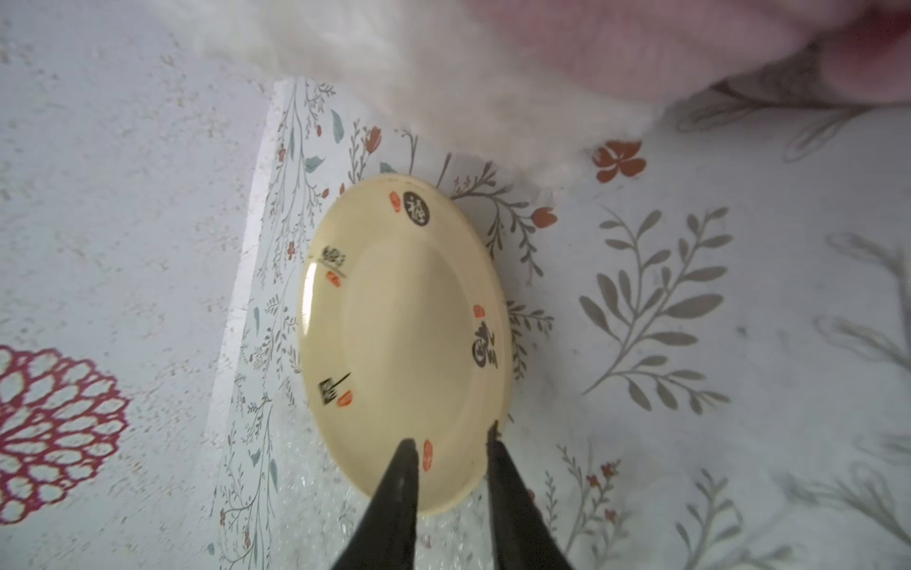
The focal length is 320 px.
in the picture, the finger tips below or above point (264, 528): above
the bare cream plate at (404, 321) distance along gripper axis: 7.6 cm
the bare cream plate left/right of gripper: left
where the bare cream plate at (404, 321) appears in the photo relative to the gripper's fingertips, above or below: above
